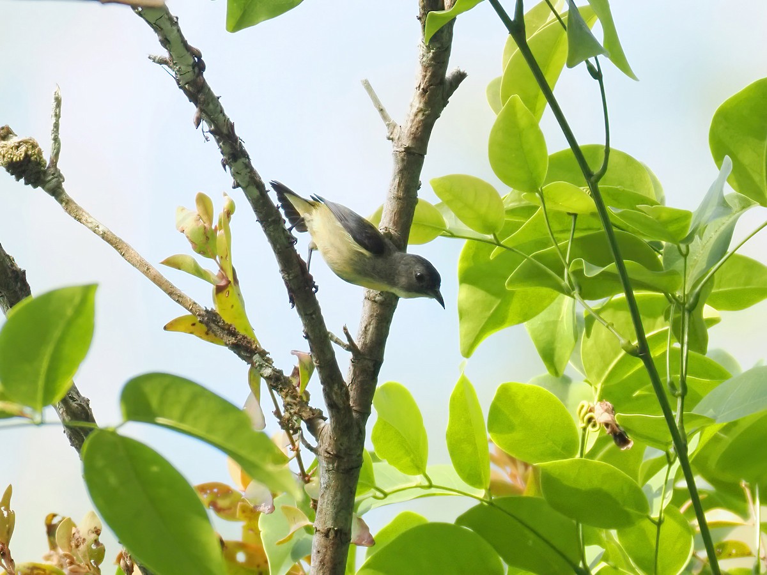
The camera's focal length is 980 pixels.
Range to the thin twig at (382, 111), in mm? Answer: ~408mm.
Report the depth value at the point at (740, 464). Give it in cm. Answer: ~30.7cm.
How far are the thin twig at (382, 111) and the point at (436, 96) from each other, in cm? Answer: ~3.2cm.
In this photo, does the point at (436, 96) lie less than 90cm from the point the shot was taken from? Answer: Yep.
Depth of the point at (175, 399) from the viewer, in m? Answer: ~0.247m.
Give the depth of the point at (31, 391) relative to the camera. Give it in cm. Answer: ~24.8cm.
